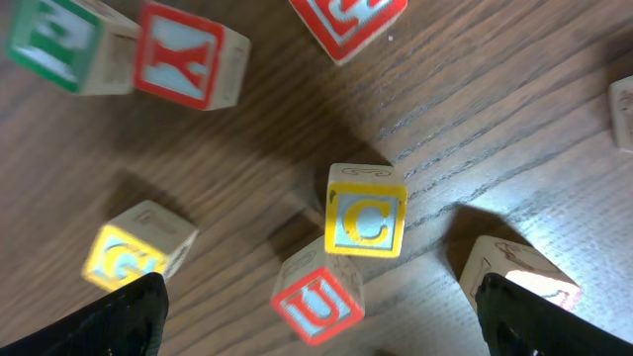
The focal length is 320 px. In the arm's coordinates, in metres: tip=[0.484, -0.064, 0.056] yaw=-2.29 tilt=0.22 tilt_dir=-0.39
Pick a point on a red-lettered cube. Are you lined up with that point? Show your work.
Red-lettered cube: at (192, 55)
Spot straight below the gripper: (322, 244)
Error right in the picture: about -0.046 m
Error up in the picture: about 0.070 m
Picture right, in the arm's axes = (cos(yaw), sin(yaw)) = (cos(-2.29), sin(-2.29)) = (-0.659, -0.752)
Picture up, in the arm's axes = (-sin(yaw), cos(yaw)) = (0.752, -0.659)
Move = error right * picture right + error up * picture up = -0.046 * (-0.659, -0.752) + 0.070 * (0.752, -0.659) = (0.083, -0.012) m
New position = tip + move = (0.484, -0.064) + (0.083, -0.012) = (0.567, -0.076) m
Distance to move = sqrt(0.083^2 + (-0.012)^2) = 0.084 m
Lined up (within 0.02 m)? 0.084 >= 0.02, so no
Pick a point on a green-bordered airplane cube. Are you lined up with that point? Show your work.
Green-bordered airplane cube: at (71, 38)
Spot straight below the gripper: (322, 244)
Error right in the picture: about -0.089 m
Error up in the picture: about 0.076 m
Picture right, in the arm's axes = (cos(yaw), sin(yaw)) = (cos(-2.29), sin(-2.29)) = (-0.659, -0.752)
Picture up, in the arm's axes = (-sin(yaw), cos(yaw)) = (0.752, -0.659)
Move = error right * picture right + error up * picture up = -0.089 * (-0.659, -0.752) + 0.076 * (0.752, -0.659) = (0.116, 0.017) m
New position = tip + move = (0.484, -0.064) + (0.116, 0.017) = (0.600, -0.047) m
Distance to move = sqrt(0.116^2 + 0.017^2) = 0.117 m
Lined up (within 0.02 m)? 0.117 >= 0.02, so no
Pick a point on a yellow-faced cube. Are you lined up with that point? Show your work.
Yellow-faced cube: at (366, 206)
Spot straight below the gripper: (322, 244)
Error right in the picture: about 0.017 m
Error up in the picture: about 0.017 m
Picture right, in the arm's axes = (cos(yaw), sin(yaw)) = (cos(-2.29), sin(-2.29)) = (-0.659, -0.752)
Picture up, in the arm's axes = (-sin(yaw), cos(yaw)) = (0.752, -0.659)
Move = error right * picture right + error up * picture up = 0.017 * (-0.659, -0.752) + 0.017 * (0.752, -0.659) = (0.002, -0.024) m
New position = tip + move = (0.484, -0.064) + (0.002, -0.024) = (0.486, -0.088) m
Distance to move = sqrt(0.002^2 + (-0.024)^2) = 0.024 m
Lined up (within 0.02 m)? 0.024 >= 0.02, so no
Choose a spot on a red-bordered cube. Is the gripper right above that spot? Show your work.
Red-bordered cube: at (346, 23)
Spot straight below the gripper: (322, 244)
Error right in the picture: about 0.007 m
Error up in the picture: about 0.080 m
Picture right, in the arm's axes = (cos(yaw), sin(yaw)) = (cos(-2.29), sin(-2.29)) = (-0.659, -0.752)
Picture up, in the arm's axes = (-sin(yaw), cos(yaw)) = (0.752, -0.659)
Move = error right * picture right + error up * picture up = 0.007 * (-0.659, -0.752) + 0.080 * (0.752, -0.659) = (0.056, -0.058) m
New position = tip + move = (0.484, -0.064) + (0.056, -0.058) = (0.540, -0.122) m
Distance to move = sqrt(0.056^2 + (-0.058)^2) = 0.081 m
Lined up (within 0.02 m)? 0.081 >= 0.02, so no
